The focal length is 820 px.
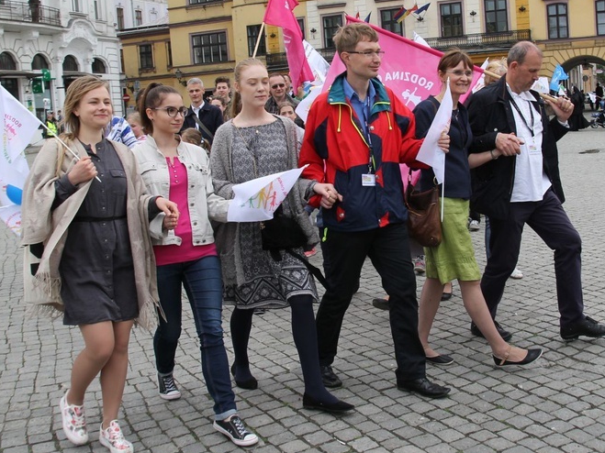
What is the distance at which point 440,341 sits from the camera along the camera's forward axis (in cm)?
562

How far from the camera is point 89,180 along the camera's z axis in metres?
3.85

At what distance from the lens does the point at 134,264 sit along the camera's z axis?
4.01 metres

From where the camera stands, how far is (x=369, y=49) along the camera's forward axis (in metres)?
4.50

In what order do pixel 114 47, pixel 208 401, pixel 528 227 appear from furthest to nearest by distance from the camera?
pixel 114 47
pixel 528 227
pixel 208 401

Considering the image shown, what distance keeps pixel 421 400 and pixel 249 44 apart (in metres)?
53.5

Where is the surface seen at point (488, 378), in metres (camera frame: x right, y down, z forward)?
(1.09, 0.89, 4.82)

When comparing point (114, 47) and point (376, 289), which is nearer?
point (376, 289)

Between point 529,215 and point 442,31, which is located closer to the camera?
point 529,215

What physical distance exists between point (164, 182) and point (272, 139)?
671 mm

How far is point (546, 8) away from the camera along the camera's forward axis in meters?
49.0

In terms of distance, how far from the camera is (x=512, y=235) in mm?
5292

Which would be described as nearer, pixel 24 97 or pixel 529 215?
pixel 529 215

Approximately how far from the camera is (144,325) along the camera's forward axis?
4.07 meters

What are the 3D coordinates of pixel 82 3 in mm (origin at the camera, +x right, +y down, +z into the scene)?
(-13904, -14106, 51550)

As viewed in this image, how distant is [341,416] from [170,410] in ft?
3.25

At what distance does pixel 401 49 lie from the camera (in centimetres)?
676

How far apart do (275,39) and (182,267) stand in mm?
52849

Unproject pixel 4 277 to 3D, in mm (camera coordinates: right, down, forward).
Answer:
(-3278, 560, 8965)

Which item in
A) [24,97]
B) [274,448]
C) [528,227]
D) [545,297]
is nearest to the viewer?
[274,448]

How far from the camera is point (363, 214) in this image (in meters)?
4.43

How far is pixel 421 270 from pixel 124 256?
14.2 feet

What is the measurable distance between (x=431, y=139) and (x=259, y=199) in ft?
3.56
